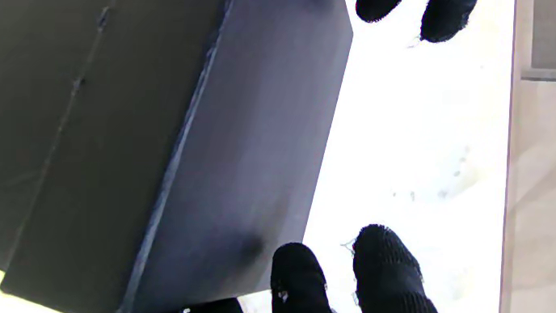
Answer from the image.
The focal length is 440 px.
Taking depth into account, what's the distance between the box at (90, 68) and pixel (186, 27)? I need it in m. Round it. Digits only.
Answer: 0.02
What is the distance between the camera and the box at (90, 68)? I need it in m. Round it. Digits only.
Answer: 0.09
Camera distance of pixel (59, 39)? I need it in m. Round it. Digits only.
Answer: 0.10
